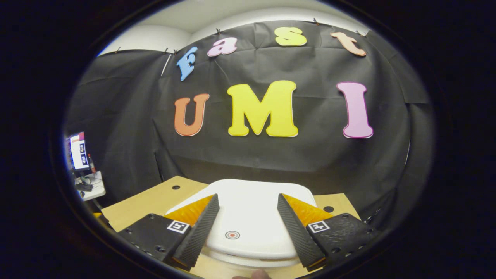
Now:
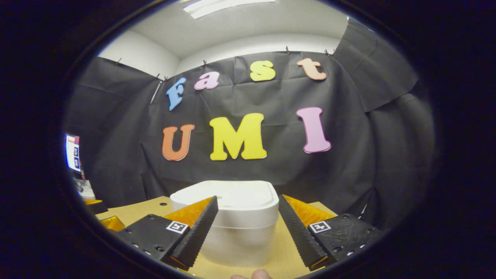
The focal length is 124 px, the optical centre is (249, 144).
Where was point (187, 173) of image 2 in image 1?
[202, 150]
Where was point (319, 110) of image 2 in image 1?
[363, 87]
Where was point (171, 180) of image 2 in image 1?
[185, 159]
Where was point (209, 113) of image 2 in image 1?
[226, 80]
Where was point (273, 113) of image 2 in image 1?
[308, 83]
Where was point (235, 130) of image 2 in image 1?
[260, 99]
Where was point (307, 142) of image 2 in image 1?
[347, 123]
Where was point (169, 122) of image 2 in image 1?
[181, 93]
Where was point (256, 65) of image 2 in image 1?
[281, 31]
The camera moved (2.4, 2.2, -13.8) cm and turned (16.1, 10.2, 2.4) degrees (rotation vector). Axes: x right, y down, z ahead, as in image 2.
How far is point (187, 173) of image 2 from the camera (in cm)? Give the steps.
In image 1: (202, 150)
Lens distortion: too large to triangulate
Depth by eye ≈ 73.7 cm
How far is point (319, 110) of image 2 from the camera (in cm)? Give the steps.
In image 1: (363, 87)
Lens distortion: too large to triangulate
Depth by eye ≈ 62.3 cm
